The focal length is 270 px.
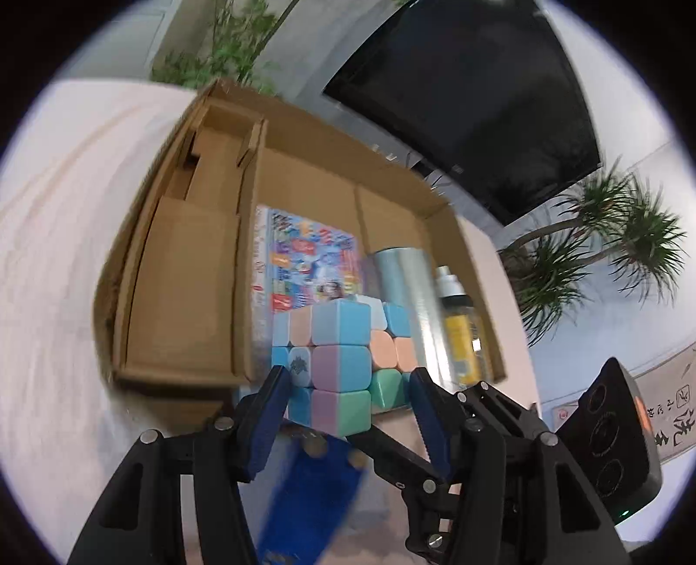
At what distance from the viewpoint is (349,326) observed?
0.357 ft

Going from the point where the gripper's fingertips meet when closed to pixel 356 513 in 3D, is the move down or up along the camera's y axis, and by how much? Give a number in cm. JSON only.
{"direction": "down", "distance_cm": 16.5}

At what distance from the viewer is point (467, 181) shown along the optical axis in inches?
35.86

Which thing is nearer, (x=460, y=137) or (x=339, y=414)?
(x=339, y=414)

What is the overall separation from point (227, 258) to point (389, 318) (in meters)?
0.12

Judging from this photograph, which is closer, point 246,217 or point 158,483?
point 158,483

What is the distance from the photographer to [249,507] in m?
0.14

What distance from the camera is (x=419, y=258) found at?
267 millimetres

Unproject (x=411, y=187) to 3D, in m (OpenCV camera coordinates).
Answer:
(0.106, -0.200, 0.440)

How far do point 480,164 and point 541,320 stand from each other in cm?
88.8

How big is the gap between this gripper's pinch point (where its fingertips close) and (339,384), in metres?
0.03

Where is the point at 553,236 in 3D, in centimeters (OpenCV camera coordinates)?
(109.0, -34.8, 112.5)

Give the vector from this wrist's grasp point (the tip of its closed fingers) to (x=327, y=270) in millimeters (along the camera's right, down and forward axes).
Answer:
(-22, -62, 109)

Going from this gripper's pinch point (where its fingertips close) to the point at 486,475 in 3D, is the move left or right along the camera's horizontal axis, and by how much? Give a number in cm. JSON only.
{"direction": "right", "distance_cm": 3.4}

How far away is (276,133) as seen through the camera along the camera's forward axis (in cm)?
30.0

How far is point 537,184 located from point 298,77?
1074 mm

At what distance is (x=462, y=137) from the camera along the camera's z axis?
0.72m

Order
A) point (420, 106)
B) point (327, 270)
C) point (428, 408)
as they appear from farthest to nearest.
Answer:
point (420, 106) > point (327, 270) > point (428, 408)

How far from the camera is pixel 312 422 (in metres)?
0.11

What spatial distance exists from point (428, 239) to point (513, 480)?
0.47 metres

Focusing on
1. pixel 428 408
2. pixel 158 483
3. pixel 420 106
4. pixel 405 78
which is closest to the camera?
pixel 158 483

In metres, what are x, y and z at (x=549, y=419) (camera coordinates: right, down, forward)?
(1.394, 0.840, 1.377)

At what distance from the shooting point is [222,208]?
0.19m

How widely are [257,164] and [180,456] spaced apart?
22.1 centimetres

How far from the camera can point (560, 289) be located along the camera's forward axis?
1.10 m

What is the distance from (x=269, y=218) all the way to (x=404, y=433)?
25.9 centimetres
